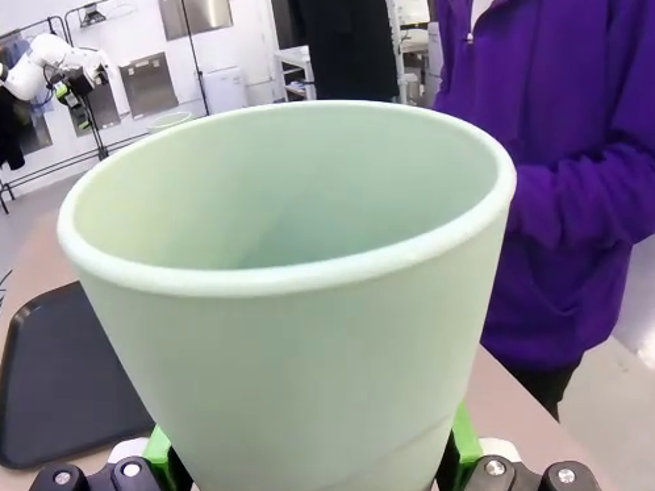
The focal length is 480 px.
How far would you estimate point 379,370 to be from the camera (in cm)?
6.6

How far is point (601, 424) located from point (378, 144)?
1.600m

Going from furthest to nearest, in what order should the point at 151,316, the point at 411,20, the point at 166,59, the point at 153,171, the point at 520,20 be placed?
the point at 166,59, the point at 411,20, the point at 520,20, the point at 153,171, the point at 151,316

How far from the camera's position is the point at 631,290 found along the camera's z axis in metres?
1.822

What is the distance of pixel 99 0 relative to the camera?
131.97 inches

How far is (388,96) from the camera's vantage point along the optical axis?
2.306m

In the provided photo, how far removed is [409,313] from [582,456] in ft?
1.297

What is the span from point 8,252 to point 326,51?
8.332 ft

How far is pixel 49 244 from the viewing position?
32.74 inches

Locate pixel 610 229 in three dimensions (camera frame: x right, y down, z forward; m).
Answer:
(0.338, -0.022, 0.502)

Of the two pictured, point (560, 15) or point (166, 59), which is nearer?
point (560, 15)

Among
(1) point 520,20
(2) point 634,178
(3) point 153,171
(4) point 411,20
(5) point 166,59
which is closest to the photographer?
(3) point 153,171

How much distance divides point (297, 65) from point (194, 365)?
11.027 ft

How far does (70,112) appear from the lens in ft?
11.952

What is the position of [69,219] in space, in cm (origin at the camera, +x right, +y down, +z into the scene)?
(-4.6, -0.5, 7.7)

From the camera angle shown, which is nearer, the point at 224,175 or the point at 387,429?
the point at 387,429

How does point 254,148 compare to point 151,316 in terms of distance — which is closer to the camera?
point 151,316

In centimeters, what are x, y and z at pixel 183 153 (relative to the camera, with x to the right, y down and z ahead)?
(-3.4, -2.2, 11.0)

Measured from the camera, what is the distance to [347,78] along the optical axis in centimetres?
222.6

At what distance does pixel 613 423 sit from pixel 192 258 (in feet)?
5.361

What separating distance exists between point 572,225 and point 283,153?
49.9 centimetres

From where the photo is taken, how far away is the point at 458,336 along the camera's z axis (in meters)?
0.074

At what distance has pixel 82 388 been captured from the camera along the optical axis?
486 millimetres
